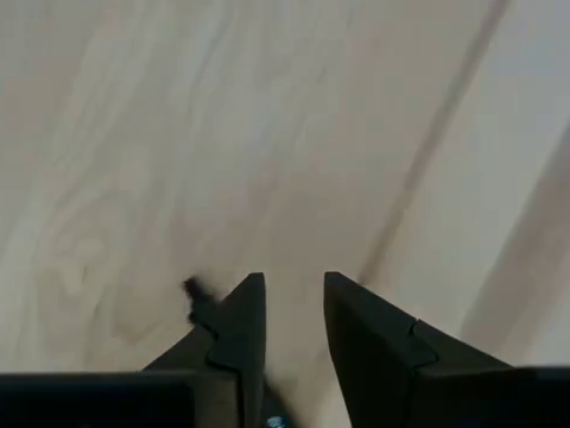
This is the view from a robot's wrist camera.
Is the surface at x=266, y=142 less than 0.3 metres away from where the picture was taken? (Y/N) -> Y.
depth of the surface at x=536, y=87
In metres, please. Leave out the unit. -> 0.159
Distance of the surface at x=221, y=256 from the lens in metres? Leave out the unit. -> 0.159
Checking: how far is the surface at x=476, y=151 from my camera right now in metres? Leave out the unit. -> 0.160
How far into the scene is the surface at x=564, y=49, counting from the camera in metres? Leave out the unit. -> 0.159
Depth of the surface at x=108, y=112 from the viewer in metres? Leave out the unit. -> 0.154
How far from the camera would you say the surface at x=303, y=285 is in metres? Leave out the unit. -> 0.161
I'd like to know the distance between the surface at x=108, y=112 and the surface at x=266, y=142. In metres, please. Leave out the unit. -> 0.066
